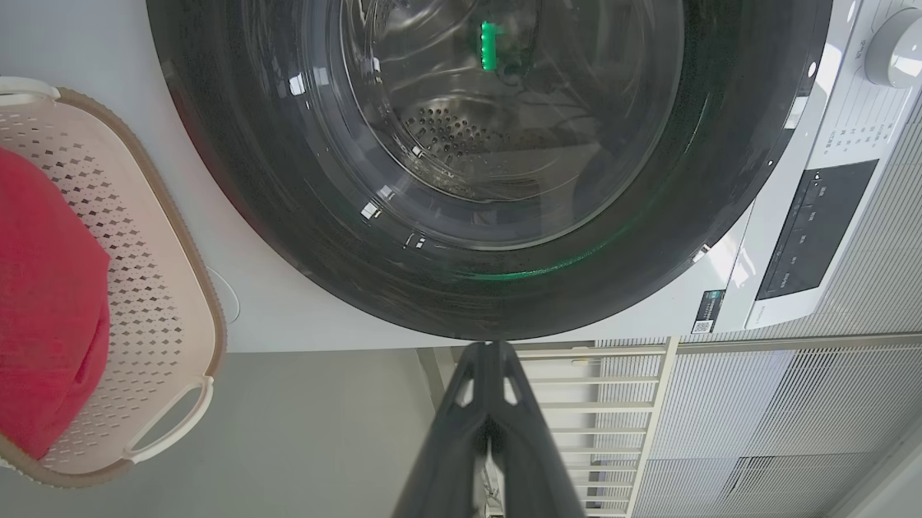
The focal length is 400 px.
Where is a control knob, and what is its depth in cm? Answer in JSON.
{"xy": [902, 45], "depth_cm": 29.5}
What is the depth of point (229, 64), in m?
0.292
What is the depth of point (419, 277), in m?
0.404
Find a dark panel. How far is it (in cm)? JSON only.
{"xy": [816, 222], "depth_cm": 40.6}
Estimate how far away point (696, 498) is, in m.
2.278
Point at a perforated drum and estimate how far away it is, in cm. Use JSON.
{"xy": [454, 131], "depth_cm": 38.3}
